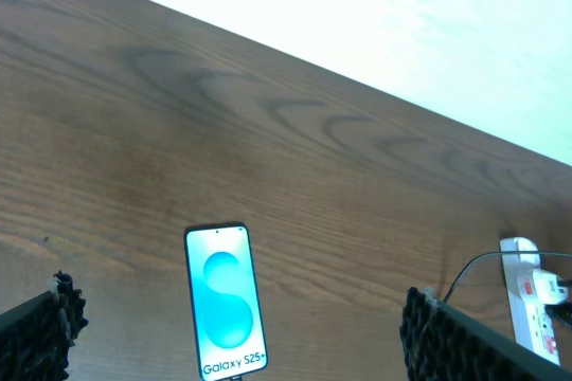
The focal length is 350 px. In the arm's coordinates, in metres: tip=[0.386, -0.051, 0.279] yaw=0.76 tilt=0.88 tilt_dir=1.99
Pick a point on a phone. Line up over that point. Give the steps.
Phone: at (224, 289)
Spot straight below the gripper: (136, 315)
Gap right in the picture ≈ 0.089 m
Gap up in the picture ≈ 0.027 m
Picture right, in the arm's axes = (cos(yaw), sin(yaw)) = (cos(0.76), sin(0.76)) = (0.725, 0.689)
Picture up, in the arm's axes = (-sin(yaw), cos(yaw)) = (-0.689, 0.725)
Move = gap right · picture right + gap up · picture up = 0.089 · (0.725, 0.689) + 0.027 · (-0.689, 0.725) = (0.046, 0.081) m
New position = tip + move = (0.386, -0.051) + (0.046, 0.081) = (0.432, 0.030) m
Distance to move = √(0.046² + 0.081²) = 0.093 m
Already lined up (within 0.02 m)? 0.093 ≥ 0.02, so no
